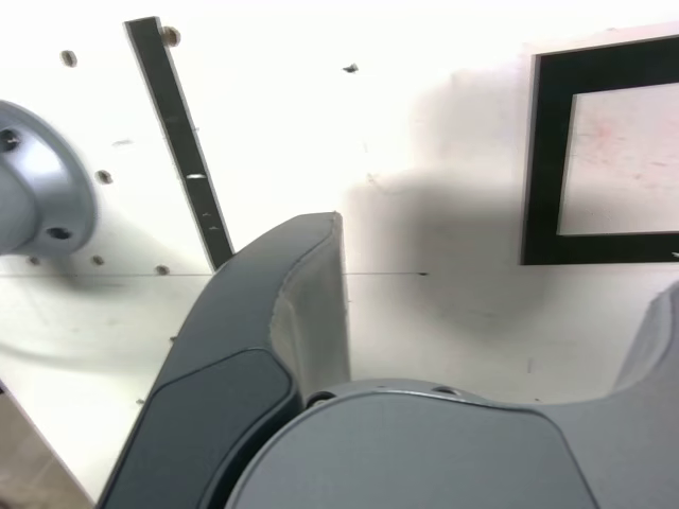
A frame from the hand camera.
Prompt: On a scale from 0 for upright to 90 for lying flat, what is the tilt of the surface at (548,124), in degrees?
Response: 90°.

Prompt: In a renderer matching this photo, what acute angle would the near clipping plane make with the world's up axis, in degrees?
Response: 57°.

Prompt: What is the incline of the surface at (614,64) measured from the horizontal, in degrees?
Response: 1°.

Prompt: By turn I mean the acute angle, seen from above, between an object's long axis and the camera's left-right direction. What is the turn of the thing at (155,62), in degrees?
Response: 80°.

